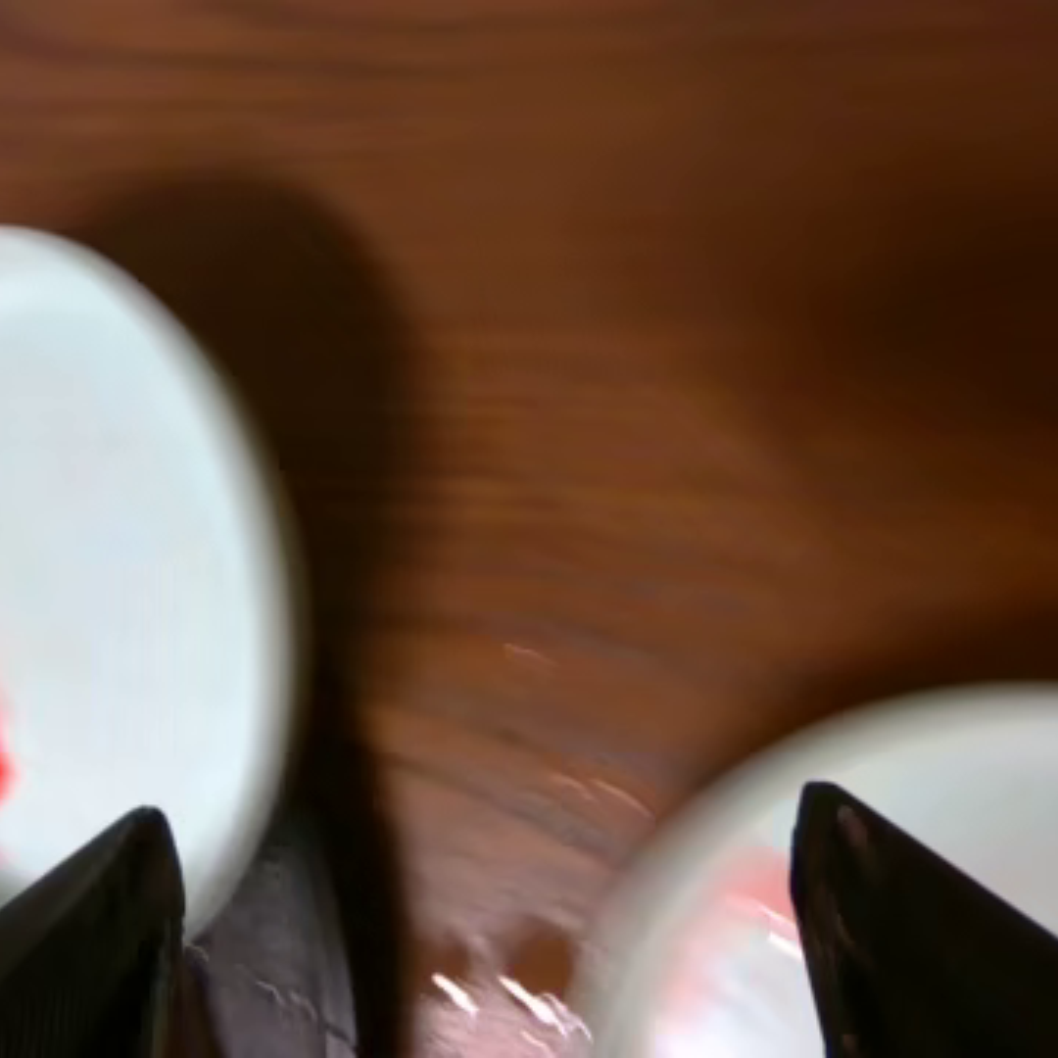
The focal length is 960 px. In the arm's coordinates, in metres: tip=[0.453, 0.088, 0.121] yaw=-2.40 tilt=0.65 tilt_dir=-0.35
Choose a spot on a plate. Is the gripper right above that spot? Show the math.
Plate: at (27, 586)
Where the gripper would land: (649, 757)
Error right in the image ≈ -0.160 m
Error up in the image ≈ 0.040 m
Image right, in the arm's axes = (cos(yaw), sin(yaw)) = (cos(-2.40), sin(-2.40)) = (-0.737, -0.675)
Image up, in the arm's axes = (-sin(yaw), cos(yaw)) = (0.675, -0.737)
Move = error right × image right + error up × image up = -0.160 × (-0.737, -0.675) + 0.040 × (0.675, -0.737) = (0.145, 0.079) m
Target = tip + move = (0.453, 0.088) + (0.145, 0.079) = (0.598, 0.167) m
Length of the move = √(0.145² + 0.079²) = 0.165 m
Lined up (within 0.02 m)? 0.165 ≥ 0.02, so no
